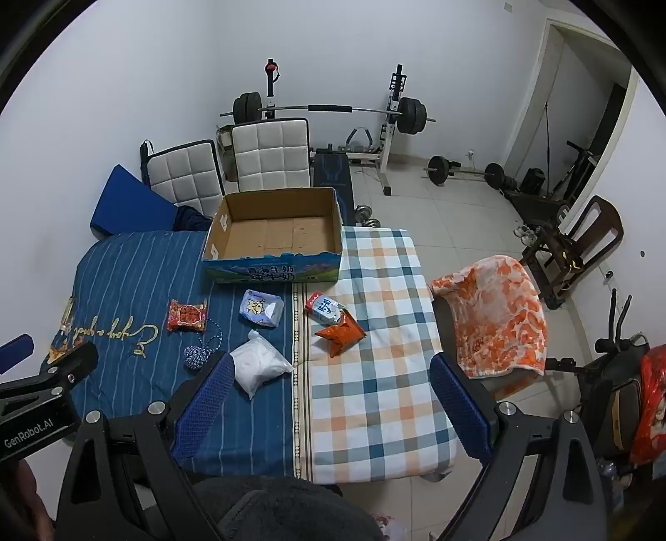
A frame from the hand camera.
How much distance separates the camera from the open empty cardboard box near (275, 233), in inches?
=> 28.6 in
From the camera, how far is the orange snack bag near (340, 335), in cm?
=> 54.7 cm
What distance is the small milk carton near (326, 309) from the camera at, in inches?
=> 22.8 in
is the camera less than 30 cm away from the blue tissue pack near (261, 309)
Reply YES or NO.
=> NO
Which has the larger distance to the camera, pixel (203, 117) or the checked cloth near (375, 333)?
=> pixel (203, 117)
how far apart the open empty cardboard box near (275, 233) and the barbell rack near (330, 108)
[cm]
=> 145.7 cm
